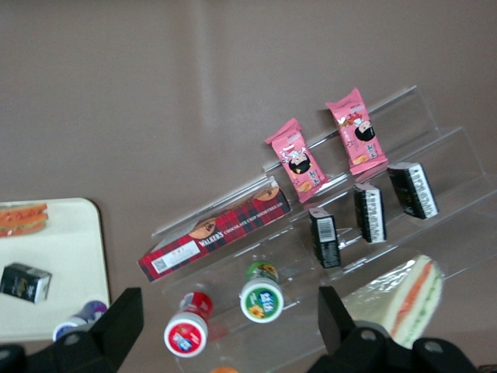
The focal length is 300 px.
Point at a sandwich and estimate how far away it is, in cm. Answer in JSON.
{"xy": [19, 219], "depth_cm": 52.5}
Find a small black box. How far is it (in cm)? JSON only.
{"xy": [23, 281], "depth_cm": 53.1}
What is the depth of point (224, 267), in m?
0.544
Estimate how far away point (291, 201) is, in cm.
51.7
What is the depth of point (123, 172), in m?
0.540
